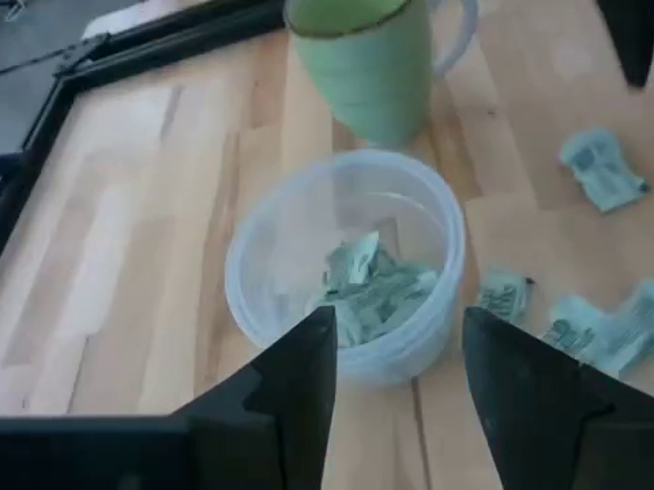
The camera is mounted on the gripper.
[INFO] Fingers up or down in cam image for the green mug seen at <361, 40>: Up
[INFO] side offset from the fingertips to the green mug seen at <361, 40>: Left: 10 millimeters
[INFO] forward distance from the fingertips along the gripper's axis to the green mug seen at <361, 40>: 173 millimeters
